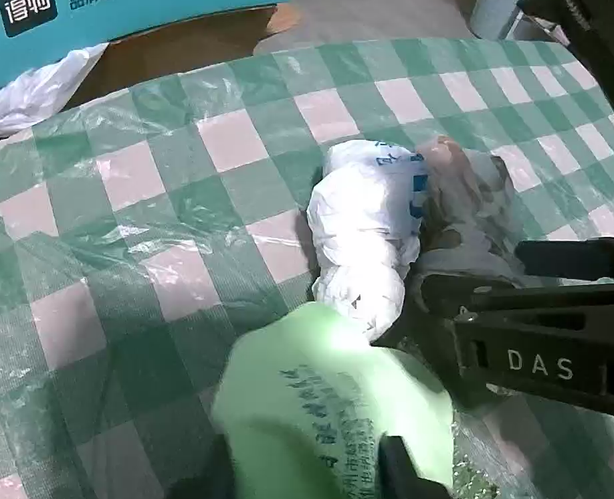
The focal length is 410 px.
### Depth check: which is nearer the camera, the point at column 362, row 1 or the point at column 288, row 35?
The point at column 288, row 35 is closer to the camera.

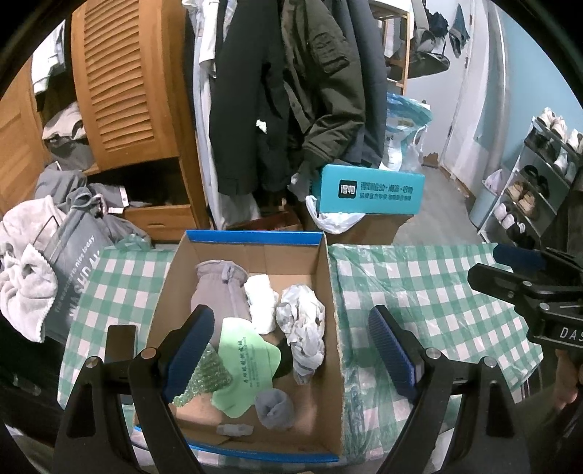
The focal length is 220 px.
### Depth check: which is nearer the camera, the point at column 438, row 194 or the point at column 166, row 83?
The point at column 166, row 83 is closer to the camera.

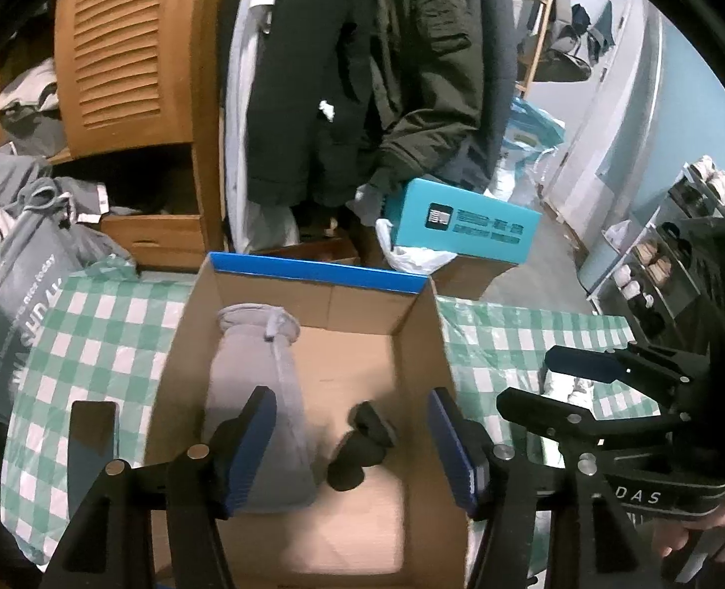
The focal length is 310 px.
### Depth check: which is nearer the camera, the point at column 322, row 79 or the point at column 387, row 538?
The point at column 387, row 538 is closer to the camera.

